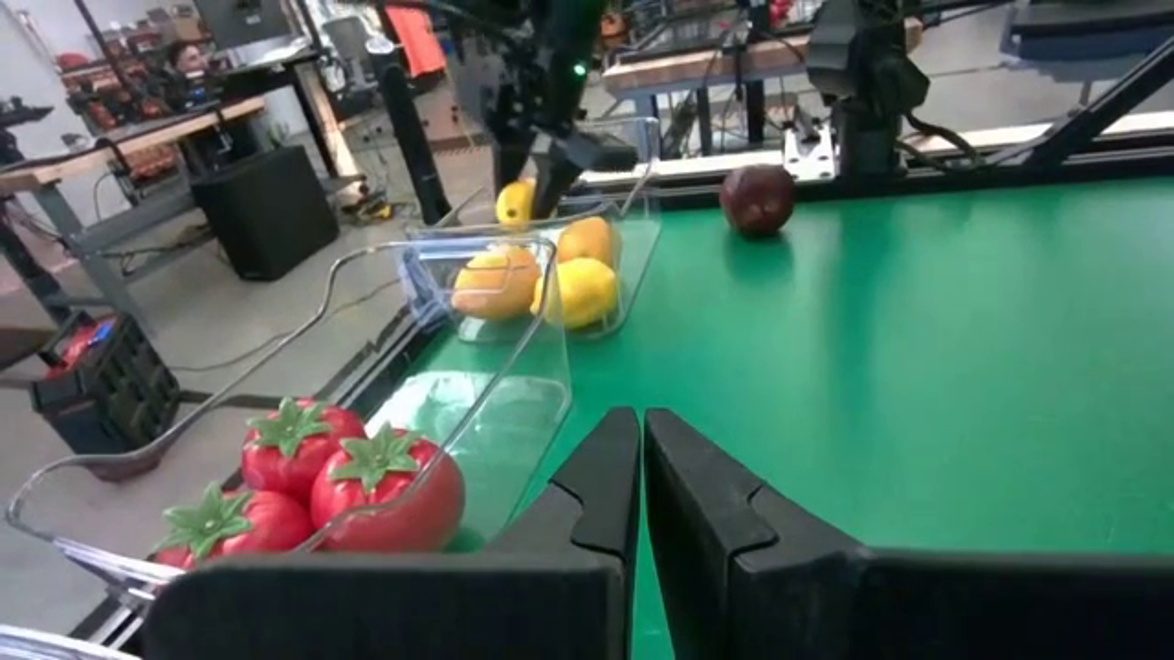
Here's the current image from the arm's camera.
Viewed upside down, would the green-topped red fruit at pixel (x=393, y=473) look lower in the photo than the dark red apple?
no

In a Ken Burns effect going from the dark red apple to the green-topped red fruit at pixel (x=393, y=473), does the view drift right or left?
left

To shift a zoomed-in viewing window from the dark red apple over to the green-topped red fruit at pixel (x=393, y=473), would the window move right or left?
left

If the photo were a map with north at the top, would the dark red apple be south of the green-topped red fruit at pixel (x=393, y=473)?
no

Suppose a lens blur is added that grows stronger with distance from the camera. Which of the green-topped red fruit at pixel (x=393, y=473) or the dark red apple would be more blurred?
the dark red apple

